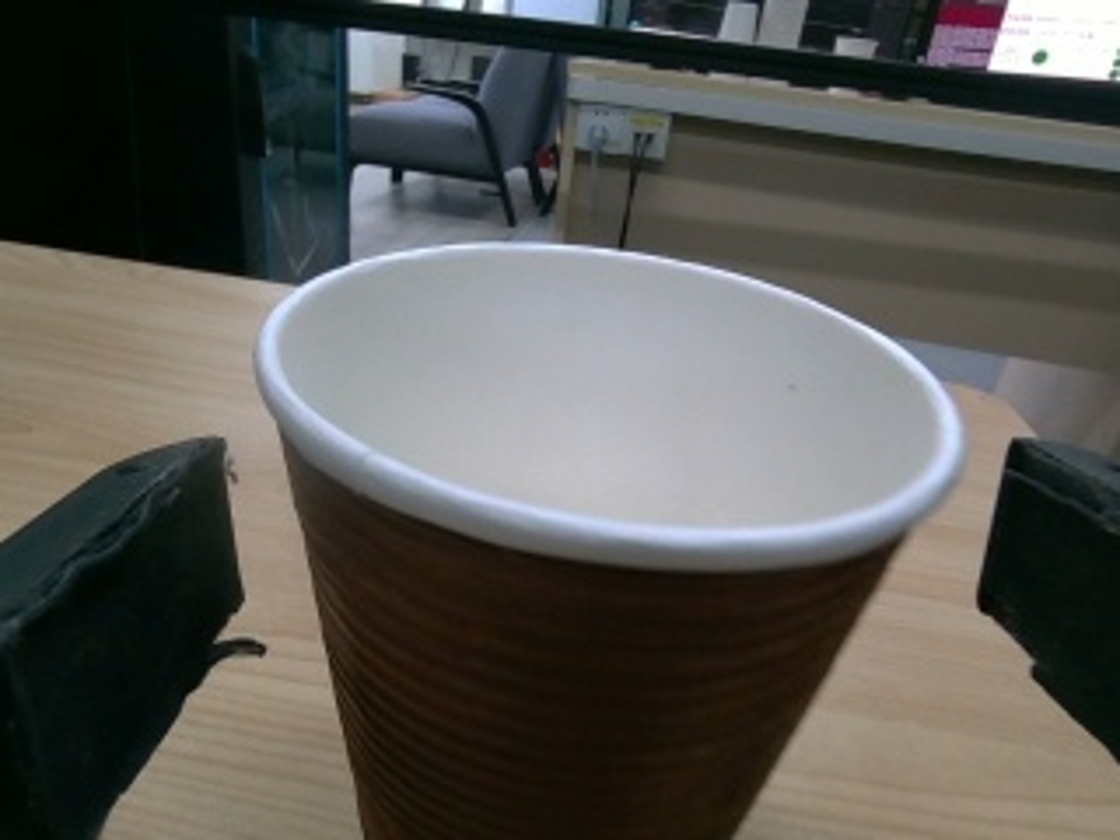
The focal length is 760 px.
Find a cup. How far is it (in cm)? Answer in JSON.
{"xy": [600, 579], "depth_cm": 6.6}
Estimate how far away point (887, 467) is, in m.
0.099
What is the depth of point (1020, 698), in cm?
20.2
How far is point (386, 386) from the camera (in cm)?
12.6
